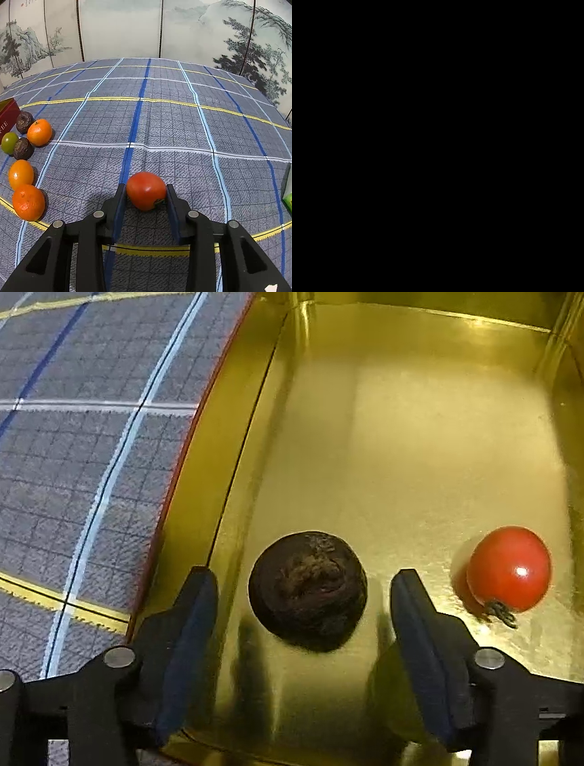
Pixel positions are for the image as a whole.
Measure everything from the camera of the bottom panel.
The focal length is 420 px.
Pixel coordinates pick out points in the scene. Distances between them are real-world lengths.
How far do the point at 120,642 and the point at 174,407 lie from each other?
119mm

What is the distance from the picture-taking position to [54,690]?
7.4 cm

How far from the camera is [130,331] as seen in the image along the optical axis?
236 mm

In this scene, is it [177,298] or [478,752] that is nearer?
[478,752]

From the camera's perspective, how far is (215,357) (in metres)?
0.21

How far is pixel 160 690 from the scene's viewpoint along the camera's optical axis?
0.246 feet

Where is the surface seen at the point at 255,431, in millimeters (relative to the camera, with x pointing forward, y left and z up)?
(187, 17, 44)

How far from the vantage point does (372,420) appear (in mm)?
184

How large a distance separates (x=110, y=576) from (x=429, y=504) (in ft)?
0.46

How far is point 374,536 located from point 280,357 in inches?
4.32

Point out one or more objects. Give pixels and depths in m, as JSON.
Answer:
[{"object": "red tomato", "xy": [509, 568], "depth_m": 0.124}, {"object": "dark wrinkled fruit", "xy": [306, 598], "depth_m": 0.130}]

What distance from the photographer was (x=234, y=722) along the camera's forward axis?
139 mm

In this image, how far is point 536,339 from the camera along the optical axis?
0.19 m

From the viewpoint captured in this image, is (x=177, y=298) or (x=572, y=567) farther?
(x=177, y=298)

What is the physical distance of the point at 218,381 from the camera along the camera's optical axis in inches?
5.61

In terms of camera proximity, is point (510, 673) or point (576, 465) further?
point (576, 465)

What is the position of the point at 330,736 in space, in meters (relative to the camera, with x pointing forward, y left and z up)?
(0.134, -0.013, -0.074)

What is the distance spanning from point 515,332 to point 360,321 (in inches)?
3.69
